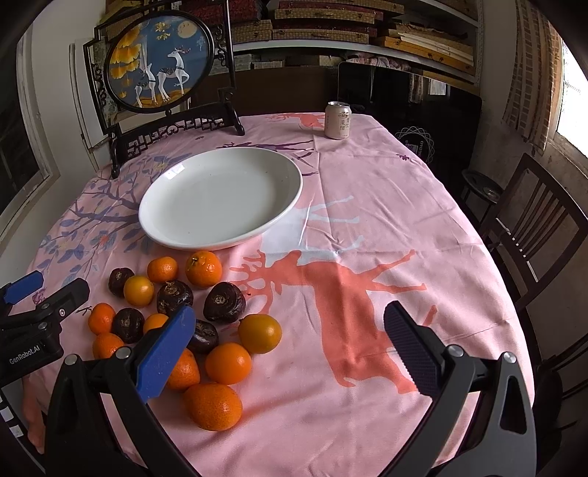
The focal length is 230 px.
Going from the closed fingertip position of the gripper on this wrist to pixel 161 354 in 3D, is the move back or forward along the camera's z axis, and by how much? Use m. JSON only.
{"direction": "back", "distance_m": 0.059}

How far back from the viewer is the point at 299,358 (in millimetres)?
180

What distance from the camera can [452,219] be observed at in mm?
288

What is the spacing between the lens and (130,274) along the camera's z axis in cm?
22.6

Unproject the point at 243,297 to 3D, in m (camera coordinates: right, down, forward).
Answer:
(-0.046, 0.056, 0.211)

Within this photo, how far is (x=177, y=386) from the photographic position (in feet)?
0.439

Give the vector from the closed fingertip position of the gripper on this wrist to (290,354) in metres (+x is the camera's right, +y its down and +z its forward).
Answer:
(-0.002, 0.066, 0.054)

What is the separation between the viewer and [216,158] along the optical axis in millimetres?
396

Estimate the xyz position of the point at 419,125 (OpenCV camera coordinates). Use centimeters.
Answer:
(74.4, -66.2, 103.3)

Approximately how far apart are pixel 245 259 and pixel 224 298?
6.6 cm

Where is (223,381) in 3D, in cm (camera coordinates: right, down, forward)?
(-5.4, 11.3, 14.9)

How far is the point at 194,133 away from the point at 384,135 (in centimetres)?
54.9

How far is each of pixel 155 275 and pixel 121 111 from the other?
1.570m

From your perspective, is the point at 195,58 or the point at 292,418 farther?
the point at 195,58

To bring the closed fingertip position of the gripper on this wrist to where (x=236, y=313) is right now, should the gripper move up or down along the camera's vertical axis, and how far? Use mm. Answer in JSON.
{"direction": "down", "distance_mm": 32}

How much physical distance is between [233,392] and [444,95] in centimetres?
153.3

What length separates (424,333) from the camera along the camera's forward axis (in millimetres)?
74

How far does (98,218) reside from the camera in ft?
1.096

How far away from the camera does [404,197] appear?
331mm

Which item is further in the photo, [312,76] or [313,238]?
[312,76]

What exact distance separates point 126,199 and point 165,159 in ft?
0.493

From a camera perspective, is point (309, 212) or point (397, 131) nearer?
point (309, 212)

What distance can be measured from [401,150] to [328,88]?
0.831 meters

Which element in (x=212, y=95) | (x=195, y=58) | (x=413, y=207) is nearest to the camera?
(x=413, y=207)

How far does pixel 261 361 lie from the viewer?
0.178 m

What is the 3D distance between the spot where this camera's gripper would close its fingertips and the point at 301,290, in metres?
0.102

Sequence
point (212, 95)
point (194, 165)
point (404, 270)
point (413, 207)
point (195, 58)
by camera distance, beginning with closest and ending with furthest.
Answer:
point (404, 270) → point (413, 207) → point (194, 165) → point (195, 58) → point (212, 95)
